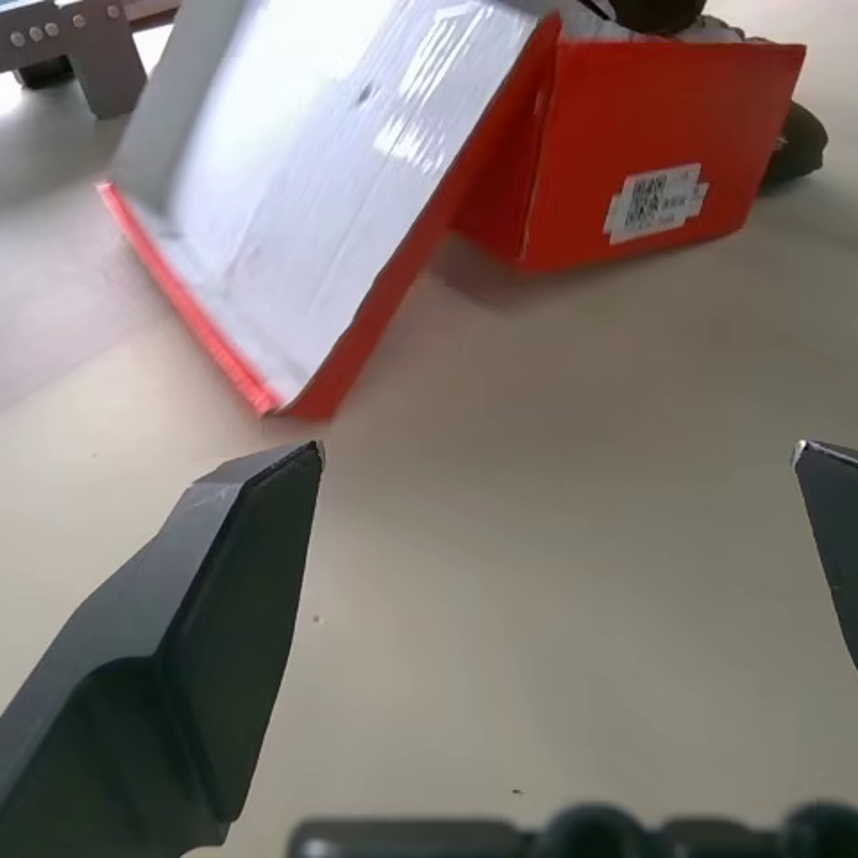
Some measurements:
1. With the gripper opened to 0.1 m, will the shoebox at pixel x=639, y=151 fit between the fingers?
Yes.
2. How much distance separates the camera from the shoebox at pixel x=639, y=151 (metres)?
0.243
